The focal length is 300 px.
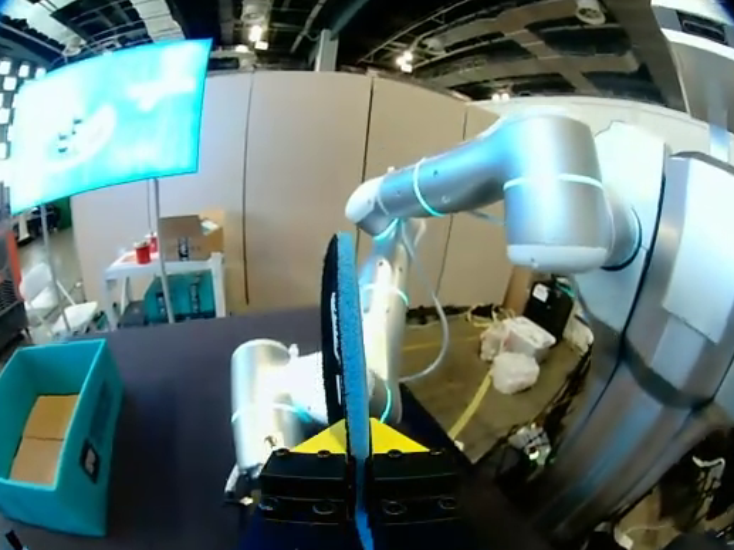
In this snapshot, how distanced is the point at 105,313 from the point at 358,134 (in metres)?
2.318

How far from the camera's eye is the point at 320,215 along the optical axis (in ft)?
6.779

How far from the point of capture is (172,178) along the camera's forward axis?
5.471 feet

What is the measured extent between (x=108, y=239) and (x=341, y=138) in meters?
1.900

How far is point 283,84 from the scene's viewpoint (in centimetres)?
165.0

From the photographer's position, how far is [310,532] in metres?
0.054

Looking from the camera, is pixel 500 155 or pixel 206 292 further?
pixel 206 292

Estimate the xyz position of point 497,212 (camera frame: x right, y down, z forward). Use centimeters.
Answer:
(117.7, -58.6, 250.7)

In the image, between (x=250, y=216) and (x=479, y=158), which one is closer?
(x=479, y=158)

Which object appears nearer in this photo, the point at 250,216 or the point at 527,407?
the point at 527,407

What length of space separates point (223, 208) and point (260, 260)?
0.471 m

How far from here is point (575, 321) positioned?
7.752 ft

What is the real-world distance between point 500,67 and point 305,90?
16.724 ft

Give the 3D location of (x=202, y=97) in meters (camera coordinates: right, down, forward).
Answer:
(-0.702, -0.797, 0.998)

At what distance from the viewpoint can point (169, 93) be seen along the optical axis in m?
0.902

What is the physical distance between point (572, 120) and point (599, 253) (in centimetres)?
14.3

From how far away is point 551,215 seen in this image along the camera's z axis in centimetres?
25.2

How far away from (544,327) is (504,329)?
1.606 ft

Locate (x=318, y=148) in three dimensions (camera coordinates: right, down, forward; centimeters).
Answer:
(-31.7, -85.5, 187.9)

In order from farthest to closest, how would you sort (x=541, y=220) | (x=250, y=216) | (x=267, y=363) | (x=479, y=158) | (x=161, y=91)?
(x=250, y=216)
(x=161, y=91)
(x=267, y=363)
(x=479, y=158)
(x=541, y=220)

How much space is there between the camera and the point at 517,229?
11.19 inches

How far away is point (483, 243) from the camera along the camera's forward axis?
2596mm

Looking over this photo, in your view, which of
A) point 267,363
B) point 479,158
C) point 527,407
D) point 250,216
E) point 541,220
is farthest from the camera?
point 250,216
